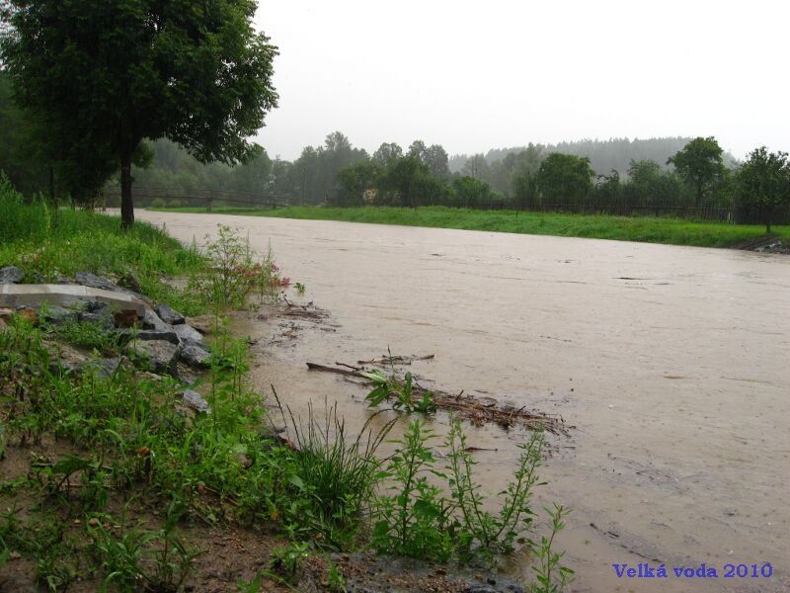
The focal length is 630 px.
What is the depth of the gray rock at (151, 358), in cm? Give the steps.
Opposite edges: (125, 349), (177, 354)
Real size ≈ 39.0 cm
Size in the image = √((177 - 125)² + (354 - 349)²) = 52 px
Distance = focal length × real size / size in the image = 630 × 39.0 / 52 = 472.5 cm
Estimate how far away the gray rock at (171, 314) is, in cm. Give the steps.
Opposite edges: (155, 305), (184, 323)
Real size ≈ 36.6 cm
Size in the image = √((184 - 155)² + (323 - 305)²) = 34 px
Distance = focal length × real size / size in the image = 630 × 36.6 / 34 = 678.2 cm
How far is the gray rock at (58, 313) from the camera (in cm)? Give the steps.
Opposite edges: (40, 313), (78, 316)
Real size ≈ 28.1 cm
Size in the image = √((78 - 40)² + (316 - 313)²) = 38 px
Distance = focal length × real size / size in the image = 630 × 28.1 / 38 = 465.9 cm
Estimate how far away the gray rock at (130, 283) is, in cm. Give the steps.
Opposite edges: (117, 280), (141, 290)
Real size ≈ 31.6 cm
Size in the image = √((141 - 117)² + (290 - 280)²) = 26 px
Distance = focal length × real size / size in the image = 630 × 31.6 / 26 = 765.7 cm
